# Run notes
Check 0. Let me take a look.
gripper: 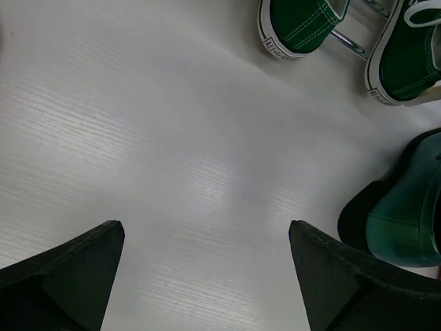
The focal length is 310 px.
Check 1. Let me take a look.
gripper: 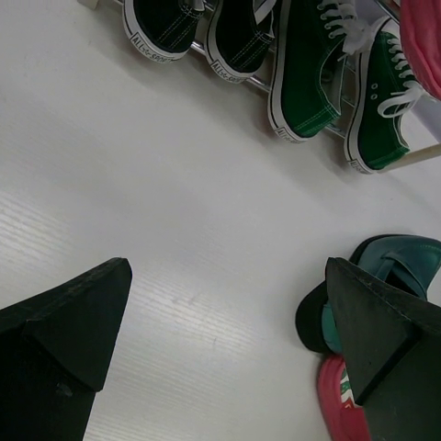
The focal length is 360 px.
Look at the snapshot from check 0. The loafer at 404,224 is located 254 mm from the end effector's fingertips.
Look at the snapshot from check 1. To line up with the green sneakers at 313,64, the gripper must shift right.
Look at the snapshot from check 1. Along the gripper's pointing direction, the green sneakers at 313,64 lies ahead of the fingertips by 304 mm.
